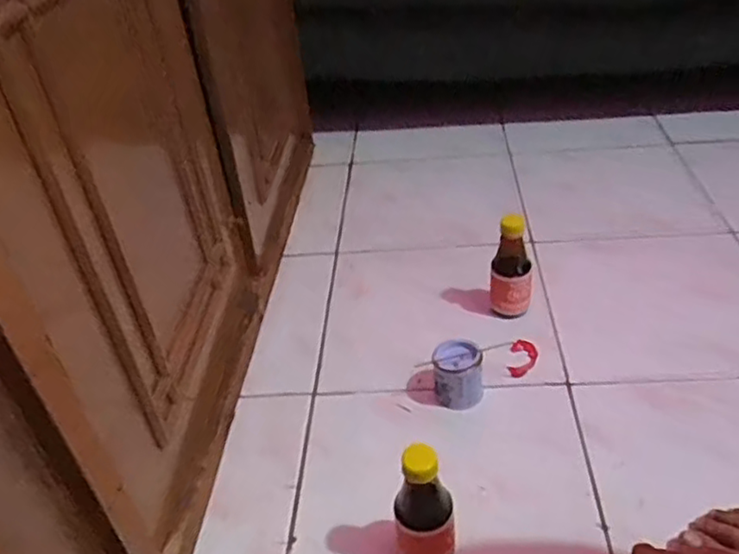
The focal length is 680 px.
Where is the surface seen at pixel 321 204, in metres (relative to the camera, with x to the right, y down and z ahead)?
(-0.089, -0.137, 1.272)

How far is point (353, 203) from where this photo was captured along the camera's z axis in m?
1.224

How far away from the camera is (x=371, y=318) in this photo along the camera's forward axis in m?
0.942

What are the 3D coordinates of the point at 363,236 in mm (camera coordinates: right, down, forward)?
(-10, -74, 1220)

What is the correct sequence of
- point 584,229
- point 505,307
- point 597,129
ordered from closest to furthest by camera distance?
point 505,307 < point 584,229 < point 597,129

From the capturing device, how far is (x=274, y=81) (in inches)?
51.74

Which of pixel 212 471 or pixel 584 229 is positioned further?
pixel 584 229

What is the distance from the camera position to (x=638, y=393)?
0.778 metres

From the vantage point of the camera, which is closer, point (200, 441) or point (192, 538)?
point (192, 538)

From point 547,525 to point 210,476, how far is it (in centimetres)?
35.1

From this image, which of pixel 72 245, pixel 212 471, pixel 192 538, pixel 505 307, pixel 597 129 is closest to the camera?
pixel 72 245

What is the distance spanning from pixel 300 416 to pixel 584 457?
32.5cm

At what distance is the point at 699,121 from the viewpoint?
145.6 centimetres

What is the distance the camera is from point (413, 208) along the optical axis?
3.812 feet

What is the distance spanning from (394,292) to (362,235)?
28.0 centimetres

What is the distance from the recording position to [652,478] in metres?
0.676

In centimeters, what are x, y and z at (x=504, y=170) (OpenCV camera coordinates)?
(26.5, -20.9, 131.4)

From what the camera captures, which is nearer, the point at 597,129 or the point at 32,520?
the point at 32,520

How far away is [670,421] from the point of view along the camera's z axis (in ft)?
2.414

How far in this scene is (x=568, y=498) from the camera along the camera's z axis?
0.673 m

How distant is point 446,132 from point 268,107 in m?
0.372

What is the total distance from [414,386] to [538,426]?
0.155 meters

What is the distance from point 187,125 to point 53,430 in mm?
439
